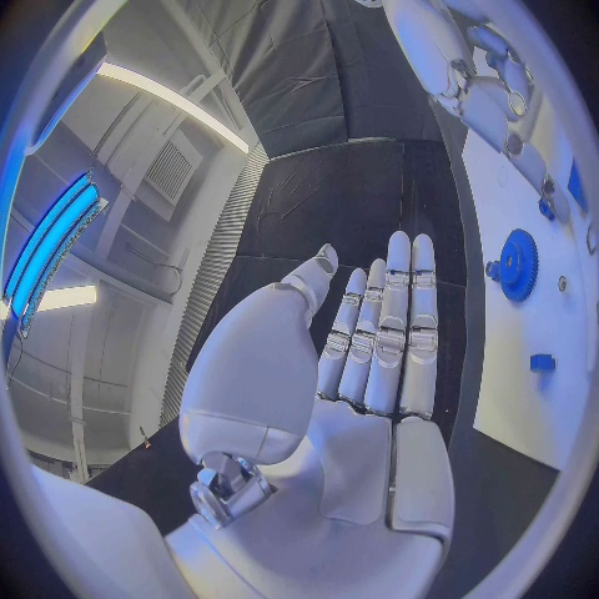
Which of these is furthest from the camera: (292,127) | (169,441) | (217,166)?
(217,166)

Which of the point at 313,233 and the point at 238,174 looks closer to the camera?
the point at 313,233

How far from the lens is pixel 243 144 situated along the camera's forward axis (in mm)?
1610

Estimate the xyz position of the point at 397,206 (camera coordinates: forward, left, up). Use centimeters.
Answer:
(72.1, -47.3, 37.7)

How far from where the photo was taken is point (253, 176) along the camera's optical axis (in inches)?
53.83

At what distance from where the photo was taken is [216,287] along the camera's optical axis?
1.164 m

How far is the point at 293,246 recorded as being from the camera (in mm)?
905

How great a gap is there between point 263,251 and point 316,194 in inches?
16.61

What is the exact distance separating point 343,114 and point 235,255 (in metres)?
1.086

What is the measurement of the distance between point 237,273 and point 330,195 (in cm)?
67.8

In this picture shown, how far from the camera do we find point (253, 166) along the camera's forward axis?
4.709 ft

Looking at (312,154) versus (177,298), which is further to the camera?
(177,298)

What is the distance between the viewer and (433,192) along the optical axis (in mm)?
659

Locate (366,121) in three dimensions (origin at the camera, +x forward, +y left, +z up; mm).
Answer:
(896, -449, 1013)

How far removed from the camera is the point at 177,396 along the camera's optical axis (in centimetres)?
106.4

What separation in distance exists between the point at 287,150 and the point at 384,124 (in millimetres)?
777

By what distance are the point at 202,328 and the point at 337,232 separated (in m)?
0.960

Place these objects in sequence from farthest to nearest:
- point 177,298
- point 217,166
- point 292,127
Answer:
point 217,166, point 177,298, point 292,127

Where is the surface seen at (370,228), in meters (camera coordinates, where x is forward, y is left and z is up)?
(0.751, -0.323, 0.277)

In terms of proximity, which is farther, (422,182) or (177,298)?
(177,298)

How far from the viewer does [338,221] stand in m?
0.833

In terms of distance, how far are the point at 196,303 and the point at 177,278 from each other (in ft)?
1.615

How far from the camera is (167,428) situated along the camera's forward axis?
1.952 ft
